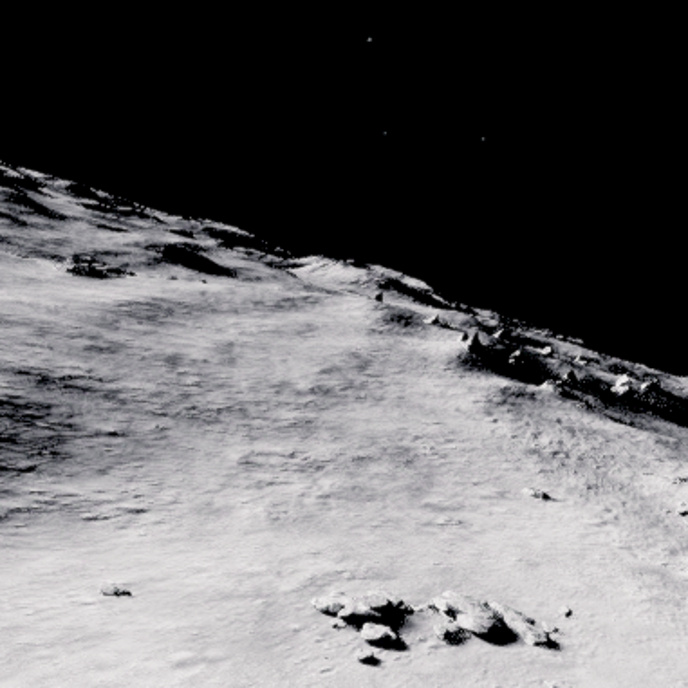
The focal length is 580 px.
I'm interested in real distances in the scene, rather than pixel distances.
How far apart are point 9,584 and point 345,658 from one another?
9.98m

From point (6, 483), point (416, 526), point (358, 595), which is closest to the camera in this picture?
point (358, 595)

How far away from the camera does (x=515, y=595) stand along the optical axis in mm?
21075

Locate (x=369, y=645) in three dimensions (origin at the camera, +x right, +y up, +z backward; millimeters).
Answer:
(638, -8170, -15472)

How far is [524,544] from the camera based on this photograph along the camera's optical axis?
28565mm

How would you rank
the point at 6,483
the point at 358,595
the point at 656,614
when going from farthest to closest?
the point at 6,483, the point at 656,614, the point at 358,595

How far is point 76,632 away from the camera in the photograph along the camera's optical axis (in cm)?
1416

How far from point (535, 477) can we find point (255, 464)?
22.6 metres

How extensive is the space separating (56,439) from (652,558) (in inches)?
1223

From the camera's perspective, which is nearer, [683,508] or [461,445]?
[683,508]

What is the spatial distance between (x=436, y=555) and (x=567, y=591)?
17.0 ft

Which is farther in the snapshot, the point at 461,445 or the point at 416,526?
the point at 461,445

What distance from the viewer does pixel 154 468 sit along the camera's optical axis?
30541 millimetres

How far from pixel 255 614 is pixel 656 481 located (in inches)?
1636

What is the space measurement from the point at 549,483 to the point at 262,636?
34233 millimetres

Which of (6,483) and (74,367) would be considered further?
(74,367)

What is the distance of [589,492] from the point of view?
143 ft

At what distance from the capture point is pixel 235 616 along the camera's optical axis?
53.7 ft

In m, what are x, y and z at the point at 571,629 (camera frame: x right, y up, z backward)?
(7.04, -8.98, -18.38)

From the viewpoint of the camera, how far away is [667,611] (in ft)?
68.9

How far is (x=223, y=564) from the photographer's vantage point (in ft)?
67.3

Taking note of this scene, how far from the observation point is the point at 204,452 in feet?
117

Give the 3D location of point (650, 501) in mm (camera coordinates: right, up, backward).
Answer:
(21934, -11485, -42956)
